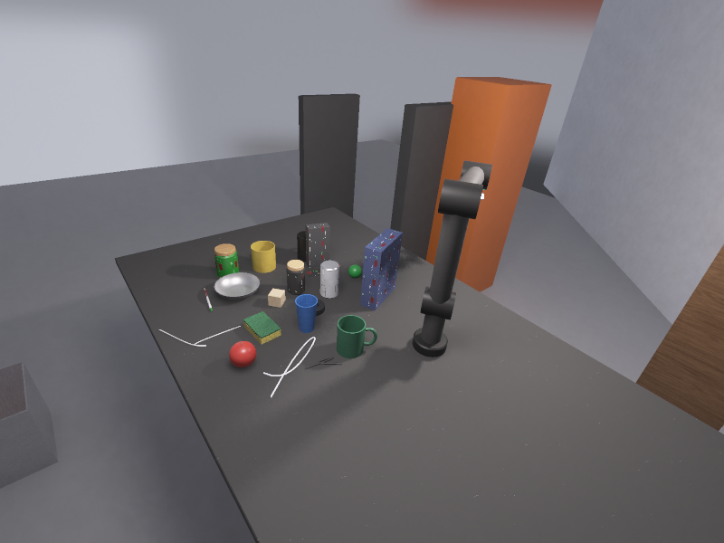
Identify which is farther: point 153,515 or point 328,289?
point 153,515

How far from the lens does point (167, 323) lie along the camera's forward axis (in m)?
1.183

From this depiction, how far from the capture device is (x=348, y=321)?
113.5 cm

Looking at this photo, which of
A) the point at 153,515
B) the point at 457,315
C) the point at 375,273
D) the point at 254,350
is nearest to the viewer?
the point at 254,350

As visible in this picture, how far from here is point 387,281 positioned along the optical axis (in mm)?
1333

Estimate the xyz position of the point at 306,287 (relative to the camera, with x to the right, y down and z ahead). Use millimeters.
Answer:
(-204, 58, 1400)

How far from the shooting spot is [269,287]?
1.384 metres

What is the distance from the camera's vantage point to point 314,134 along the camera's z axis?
2.560 metres

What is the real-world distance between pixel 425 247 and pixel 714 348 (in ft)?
6.081

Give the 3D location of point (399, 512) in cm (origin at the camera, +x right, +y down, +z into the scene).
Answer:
(7.4, 47.7, 75.8)

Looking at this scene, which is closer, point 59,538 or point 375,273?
point 375,273

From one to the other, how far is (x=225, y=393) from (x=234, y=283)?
0.490 m

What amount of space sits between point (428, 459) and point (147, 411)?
5.231 ft

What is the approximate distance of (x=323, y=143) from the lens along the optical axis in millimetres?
2636

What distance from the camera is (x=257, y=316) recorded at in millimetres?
1196

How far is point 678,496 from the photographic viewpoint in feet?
2.705

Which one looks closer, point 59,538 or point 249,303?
point 249,303

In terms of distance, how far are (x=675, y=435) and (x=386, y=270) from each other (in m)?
0.878

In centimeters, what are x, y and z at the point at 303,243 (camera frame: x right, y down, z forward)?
(-23.0, -10.9, 150.9)

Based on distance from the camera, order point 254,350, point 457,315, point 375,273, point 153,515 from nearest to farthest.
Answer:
point 254,350 < point 375,273 < point 457,315 < point 153,515

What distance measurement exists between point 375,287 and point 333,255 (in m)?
0.404

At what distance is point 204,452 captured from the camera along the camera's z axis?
5.631ft

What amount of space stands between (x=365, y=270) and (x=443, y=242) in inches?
14.88
